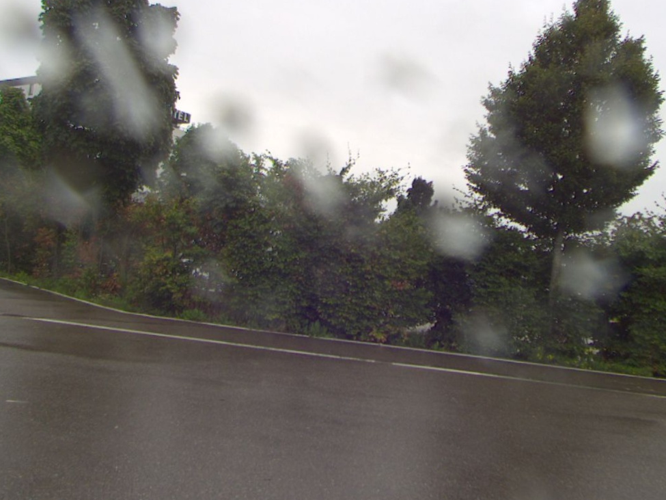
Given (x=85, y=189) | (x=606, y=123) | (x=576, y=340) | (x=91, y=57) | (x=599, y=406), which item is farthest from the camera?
(x=85, y=189)

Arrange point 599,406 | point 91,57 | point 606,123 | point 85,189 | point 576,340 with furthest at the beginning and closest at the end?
point 85,189, point 91,57, point 576,340, point 606,123, point 599,406

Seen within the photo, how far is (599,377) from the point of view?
36.8 ft

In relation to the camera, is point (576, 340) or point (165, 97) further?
point (165, 97)

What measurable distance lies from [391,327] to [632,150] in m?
4.96

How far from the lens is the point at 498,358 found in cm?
1124

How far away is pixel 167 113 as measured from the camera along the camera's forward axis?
14290 millimetres

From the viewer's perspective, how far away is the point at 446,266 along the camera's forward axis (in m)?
11.8

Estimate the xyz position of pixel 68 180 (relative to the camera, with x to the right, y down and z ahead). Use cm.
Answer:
(-652, -164, 1667)

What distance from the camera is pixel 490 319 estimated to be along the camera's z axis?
1143 centimetres

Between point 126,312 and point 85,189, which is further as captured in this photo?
point 85,189

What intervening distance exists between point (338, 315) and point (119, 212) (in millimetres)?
6584

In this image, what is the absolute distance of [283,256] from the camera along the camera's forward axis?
11299 millimetres

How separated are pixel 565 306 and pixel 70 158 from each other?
409 inches

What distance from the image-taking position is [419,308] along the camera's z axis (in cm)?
1142

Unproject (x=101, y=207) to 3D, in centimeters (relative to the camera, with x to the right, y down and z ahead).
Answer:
(-517, -91, 1512)

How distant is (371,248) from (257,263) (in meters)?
1.92

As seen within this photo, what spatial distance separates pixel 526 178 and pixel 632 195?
1.90 metres

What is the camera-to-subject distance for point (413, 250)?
37.5 feet

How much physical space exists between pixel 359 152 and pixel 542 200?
3.35m

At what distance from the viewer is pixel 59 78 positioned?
13.7 metres

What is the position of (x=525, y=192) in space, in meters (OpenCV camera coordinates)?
(3.47, -0.99, 12.10)

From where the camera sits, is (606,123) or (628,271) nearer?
(606,123)
